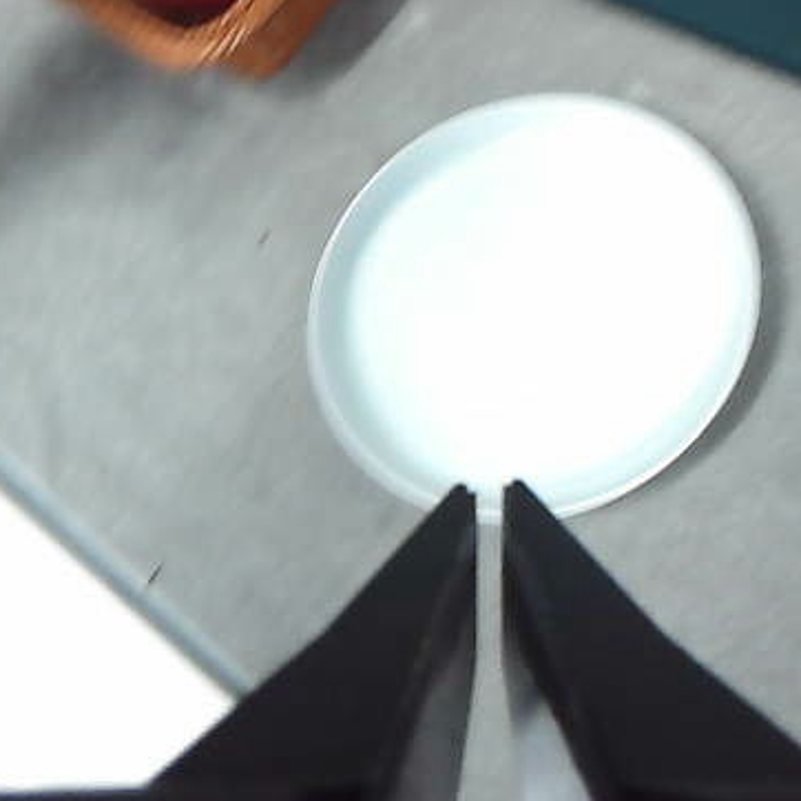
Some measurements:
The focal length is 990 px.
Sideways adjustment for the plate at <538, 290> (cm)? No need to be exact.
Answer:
2 cm to the right
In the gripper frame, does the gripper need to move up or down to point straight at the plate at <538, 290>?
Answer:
down
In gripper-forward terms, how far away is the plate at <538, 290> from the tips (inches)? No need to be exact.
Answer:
11 in
